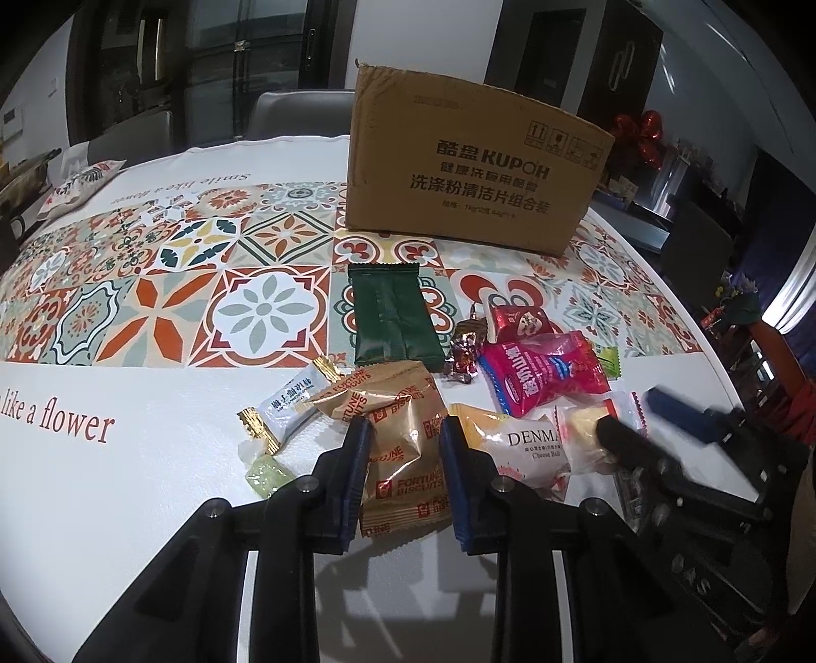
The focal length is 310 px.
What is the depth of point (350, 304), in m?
0.208
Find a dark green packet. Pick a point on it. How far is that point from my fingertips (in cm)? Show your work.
Where the fingertips would meet: pixel (403, 428), depth ≈ 13.1 cm
Dark green packet: pixel (395, 328), depth ≈ 18.7 cm
Ahead = object depth - fingertip depth = 18.7 - 13.1 = 5.6 cm
Right of the fingertips ≈ -0.5 cm
Down from the fingertips ≈ -4.6 cm
Total distance = sqrt(ahead^2 + right^2 + down^2) = sqrt(5.6^2 + (-0.5)^2 + (-4.6)^2) = 7.3 cm
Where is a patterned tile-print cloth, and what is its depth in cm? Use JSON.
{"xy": [219, 277], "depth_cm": 21.0}
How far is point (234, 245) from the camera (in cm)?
23.8
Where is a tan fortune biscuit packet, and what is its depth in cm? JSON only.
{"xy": [398, 394], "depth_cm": 11.9}
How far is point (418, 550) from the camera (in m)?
0.117
